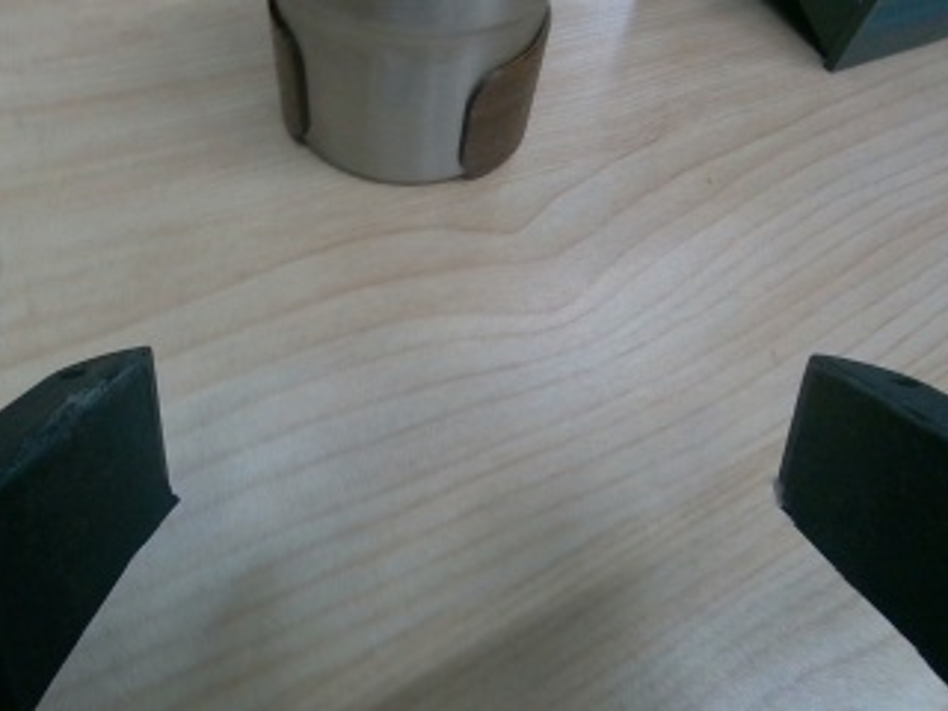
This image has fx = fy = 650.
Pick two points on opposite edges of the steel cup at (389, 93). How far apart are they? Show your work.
Actual size ≈ 6.4 cm
Opposite edges: (279, 93), (534, 93)
Apparent size = 534 - 279 = 255 px
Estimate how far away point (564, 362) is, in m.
0.146
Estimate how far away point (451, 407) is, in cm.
13.9
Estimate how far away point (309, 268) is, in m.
0.156
